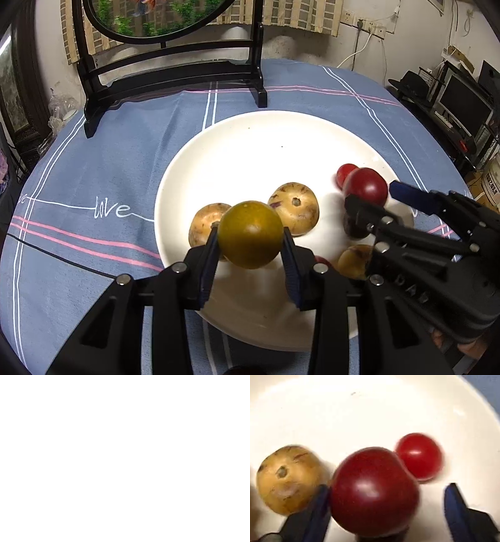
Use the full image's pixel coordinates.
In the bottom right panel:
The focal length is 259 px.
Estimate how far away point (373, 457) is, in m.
0.115
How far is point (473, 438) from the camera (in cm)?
17.3
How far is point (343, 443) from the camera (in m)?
0.194
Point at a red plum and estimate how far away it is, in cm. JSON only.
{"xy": [374, 491], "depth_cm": 10.4}
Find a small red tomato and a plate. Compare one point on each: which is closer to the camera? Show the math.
Small red tomato: pixel (420, 454), depth ≈ 15.6 cm
Plate: pixel (329, 385), depth ≈ 22.9 cm
Comparison: 15.6 < 22.9
Closer: small red tomato
